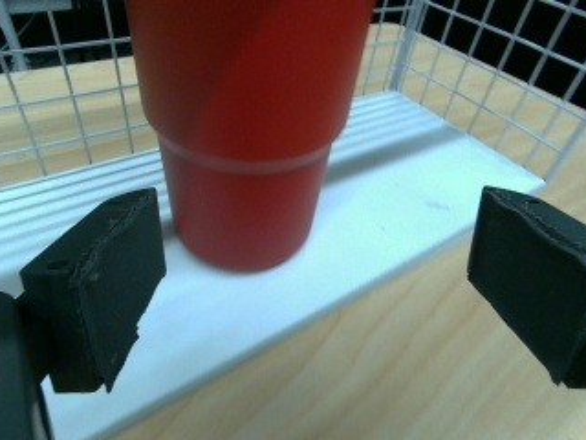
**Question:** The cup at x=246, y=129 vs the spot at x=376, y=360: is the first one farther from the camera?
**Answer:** No.

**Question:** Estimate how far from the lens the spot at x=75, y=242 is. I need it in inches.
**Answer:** Somewhere near 3.0 inches.

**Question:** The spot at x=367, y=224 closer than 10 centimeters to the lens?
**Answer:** No.

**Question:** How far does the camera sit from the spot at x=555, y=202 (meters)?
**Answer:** 0.299 meters or so.

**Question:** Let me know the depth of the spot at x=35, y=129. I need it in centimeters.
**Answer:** Around 28.9 centimeters.

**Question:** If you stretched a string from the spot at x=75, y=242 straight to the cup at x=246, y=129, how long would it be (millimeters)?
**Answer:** Just about 72 millimeters.

